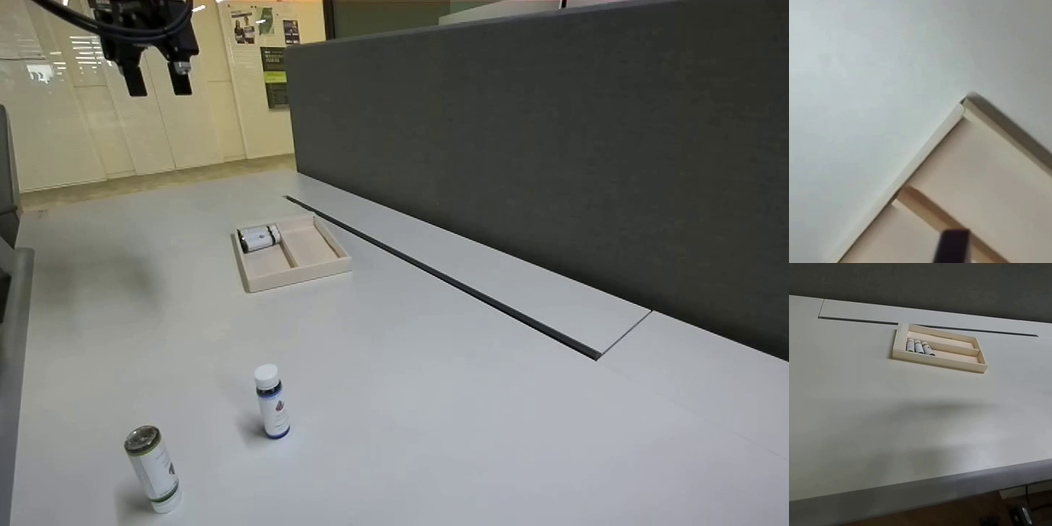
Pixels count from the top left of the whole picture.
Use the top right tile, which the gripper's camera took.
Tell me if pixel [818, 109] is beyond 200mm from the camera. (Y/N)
Y

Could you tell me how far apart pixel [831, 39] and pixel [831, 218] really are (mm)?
around 136mm

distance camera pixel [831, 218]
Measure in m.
around 0.49m

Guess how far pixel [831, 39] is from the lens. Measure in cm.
around 45cm

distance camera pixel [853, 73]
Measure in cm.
around 46cm

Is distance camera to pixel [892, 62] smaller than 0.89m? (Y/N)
Y

